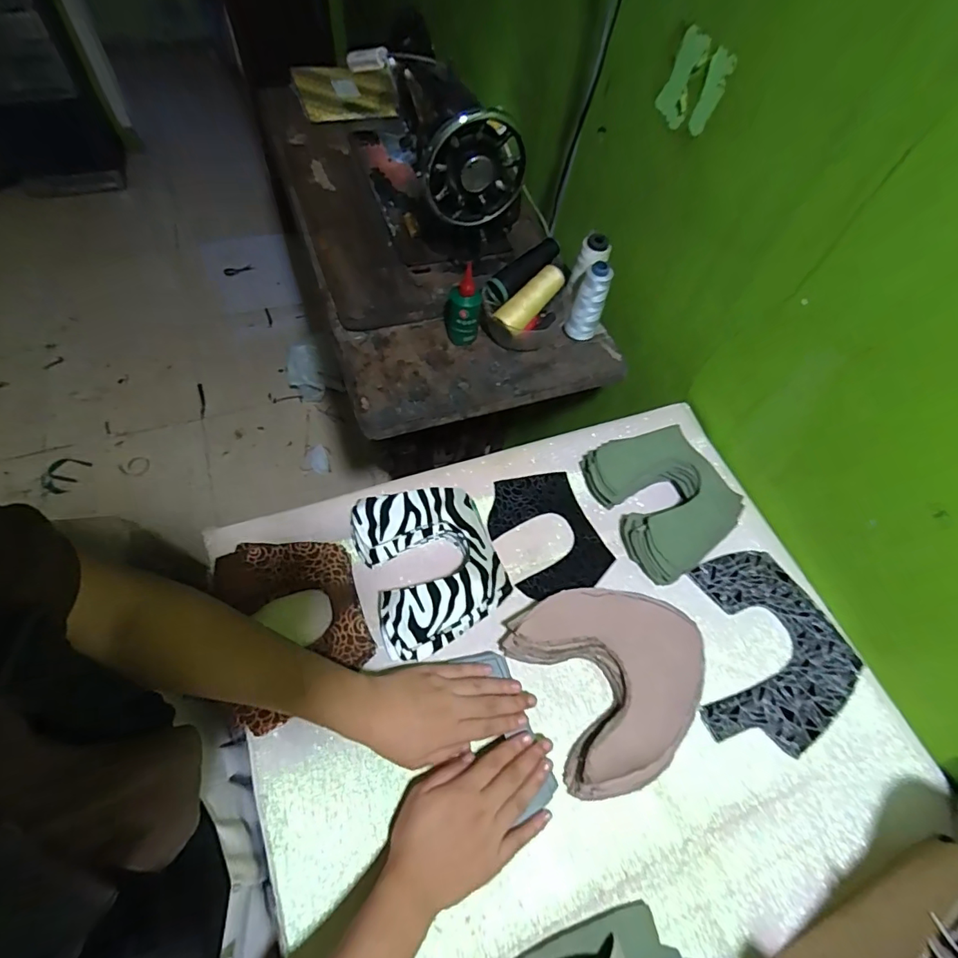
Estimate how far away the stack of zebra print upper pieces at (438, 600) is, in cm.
52.8
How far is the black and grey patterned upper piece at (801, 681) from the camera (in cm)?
52.9
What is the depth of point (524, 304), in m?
0.675
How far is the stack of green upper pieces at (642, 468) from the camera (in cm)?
58.7
